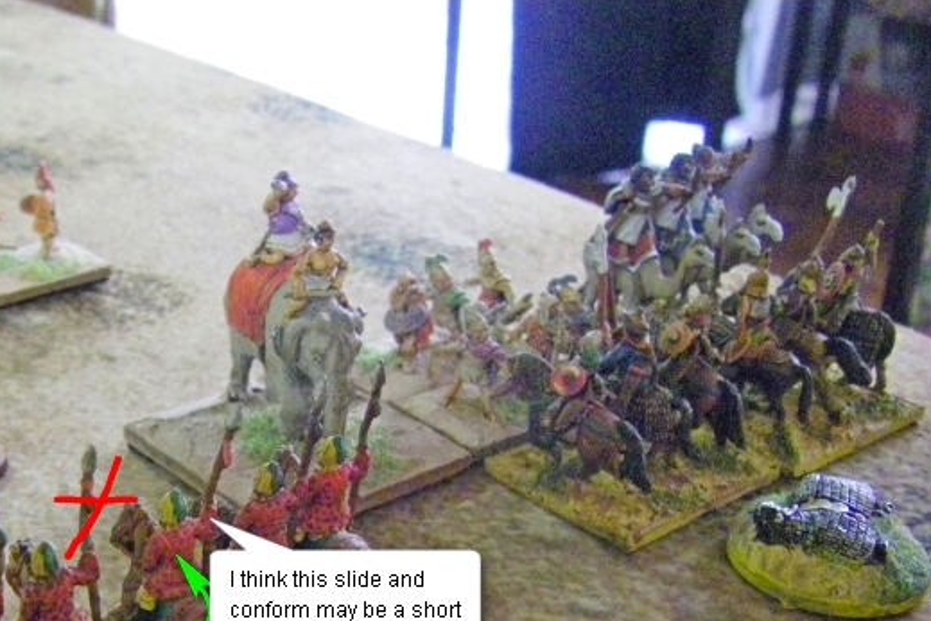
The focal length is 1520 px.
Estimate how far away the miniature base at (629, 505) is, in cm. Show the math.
Endpoints: (483, 468), (781, 474)
Real span ≈ 5.0 cm
Apparent span = √((781 - 483)² + (474 - 468)²) = 298 px
Distance from the camera = focal length · real span / apparent span = 1520 · 5.0 / 298 = 25.5 cm
